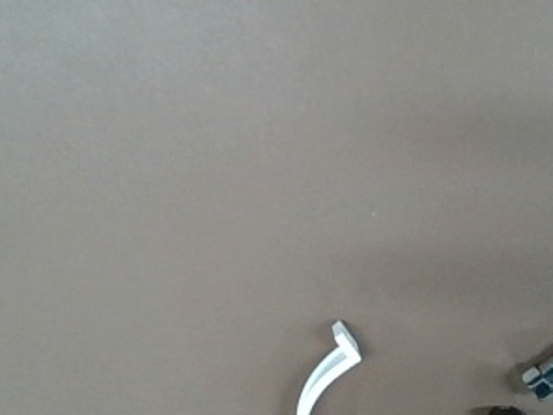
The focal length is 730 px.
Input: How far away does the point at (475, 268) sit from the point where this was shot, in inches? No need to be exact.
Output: Roughly 20in
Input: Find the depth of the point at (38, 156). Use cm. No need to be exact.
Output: Roughly 52cm
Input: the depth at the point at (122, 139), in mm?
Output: Roughly 513mm
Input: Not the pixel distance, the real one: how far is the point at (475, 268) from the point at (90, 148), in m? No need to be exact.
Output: Roughly 0.28m
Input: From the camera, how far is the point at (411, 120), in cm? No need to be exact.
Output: Roughly 49cm
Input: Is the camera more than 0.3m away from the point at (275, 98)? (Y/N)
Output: Y
